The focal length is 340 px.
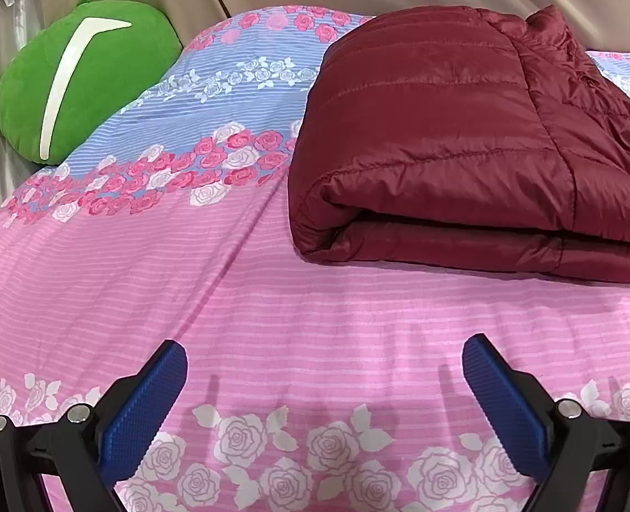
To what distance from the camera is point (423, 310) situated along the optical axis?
16.6 centimetres

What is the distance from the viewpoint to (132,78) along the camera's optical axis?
46.7cm

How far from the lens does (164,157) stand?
13.88 inches

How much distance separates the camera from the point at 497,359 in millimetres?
92

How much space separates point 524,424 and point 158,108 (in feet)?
1.772

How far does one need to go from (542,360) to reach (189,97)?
50.5 cm

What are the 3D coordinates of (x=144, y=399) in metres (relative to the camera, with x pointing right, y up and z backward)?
(-0.048, -0.041, -0.081)

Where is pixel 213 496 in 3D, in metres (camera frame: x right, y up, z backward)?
(-0.043, -0.101, -0.113)

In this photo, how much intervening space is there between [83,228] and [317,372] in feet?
0.891

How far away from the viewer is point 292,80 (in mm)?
428

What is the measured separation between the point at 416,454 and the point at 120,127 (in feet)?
1.808

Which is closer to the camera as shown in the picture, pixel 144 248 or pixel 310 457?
pixel 310 457

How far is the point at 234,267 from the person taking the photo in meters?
0.206

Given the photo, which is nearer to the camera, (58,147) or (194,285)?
(194,285)

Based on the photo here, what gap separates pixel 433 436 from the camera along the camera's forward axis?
121 mm

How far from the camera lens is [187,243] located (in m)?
0.231

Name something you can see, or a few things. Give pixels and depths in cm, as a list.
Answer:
- green plush cushion (84, 79): 41.9 cm
- dark red quilted jacket (462, 146): 14.8 cm
